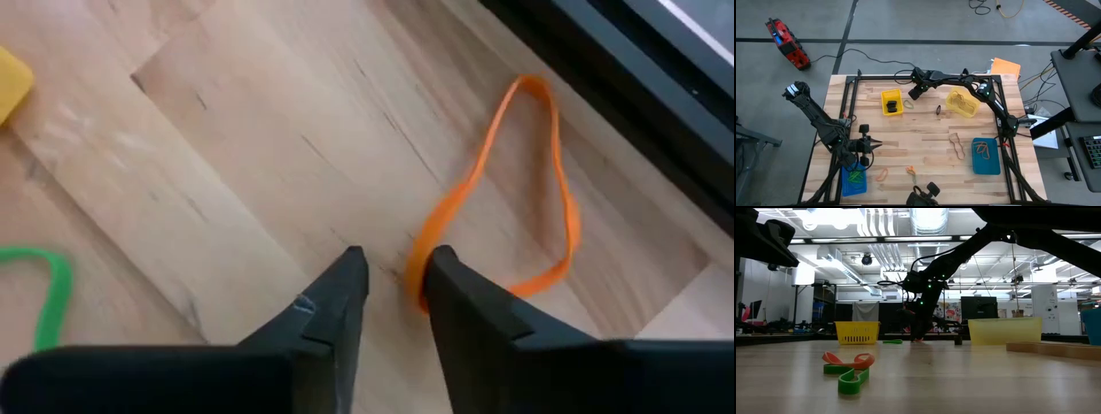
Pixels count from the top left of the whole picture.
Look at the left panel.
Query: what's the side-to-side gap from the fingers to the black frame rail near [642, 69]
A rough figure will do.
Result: 6 centimeters to the right.
